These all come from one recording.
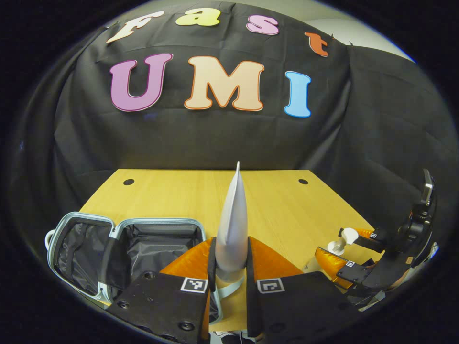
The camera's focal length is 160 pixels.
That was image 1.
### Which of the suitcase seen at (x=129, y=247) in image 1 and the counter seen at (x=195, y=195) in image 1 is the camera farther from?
The counter.

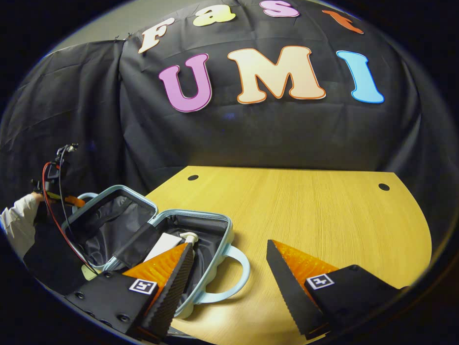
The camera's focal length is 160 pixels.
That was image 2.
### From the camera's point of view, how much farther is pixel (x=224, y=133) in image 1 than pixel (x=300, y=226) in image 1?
Roughly 0.252 m.

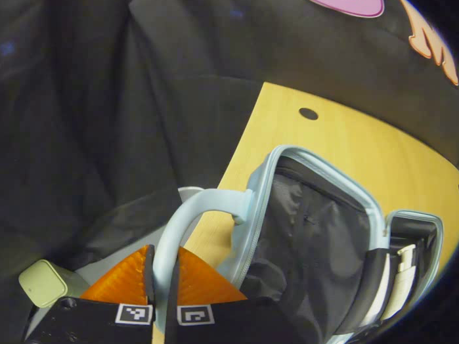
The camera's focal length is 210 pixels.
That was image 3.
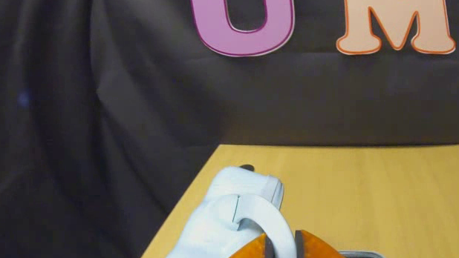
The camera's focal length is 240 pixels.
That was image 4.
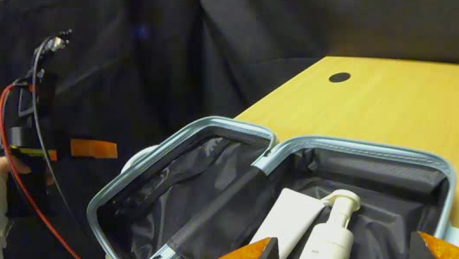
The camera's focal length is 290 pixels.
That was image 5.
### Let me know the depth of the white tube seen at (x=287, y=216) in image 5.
Roughly 0.334 m.

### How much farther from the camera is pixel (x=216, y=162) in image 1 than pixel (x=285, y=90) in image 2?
0.191 m.

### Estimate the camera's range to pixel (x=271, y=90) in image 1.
Roughly 0.591 m.

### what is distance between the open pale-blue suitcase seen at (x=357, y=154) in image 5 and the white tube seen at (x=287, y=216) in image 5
Roughly 0.131 m.

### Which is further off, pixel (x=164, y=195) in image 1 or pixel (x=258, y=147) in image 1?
Pixel (x=258, y=147) in image 1.

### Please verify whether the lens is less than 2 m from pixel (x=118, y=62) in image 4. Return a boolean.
True

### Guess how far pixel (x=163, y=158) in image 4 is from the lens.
Roughly 0.903 m.

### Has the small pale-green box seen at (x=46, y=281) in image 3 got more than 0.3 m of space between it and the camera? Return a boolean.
True

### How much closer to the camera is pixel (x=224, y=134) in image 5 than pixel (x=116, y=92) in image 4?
0.279 m.

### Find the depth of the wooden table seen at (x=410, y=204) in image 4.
Roughly 0.391 m.

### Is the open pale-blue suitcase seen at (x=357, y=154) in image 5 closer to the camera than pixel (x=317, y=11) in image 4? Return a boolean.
True

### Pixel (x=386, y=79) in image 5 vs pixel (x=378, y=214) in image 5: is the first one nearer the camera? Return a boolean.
False

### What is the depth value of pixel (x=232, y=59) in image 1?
Roughly 0.493 m.

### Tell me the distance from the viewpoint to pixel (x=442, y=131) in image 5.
Roughly 0.357 m.

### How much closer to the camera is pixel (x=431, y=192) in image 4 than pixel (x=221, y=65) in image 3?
0.199 m.

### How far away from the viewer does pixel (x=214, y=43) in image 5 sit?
Roughly 1.071 m.

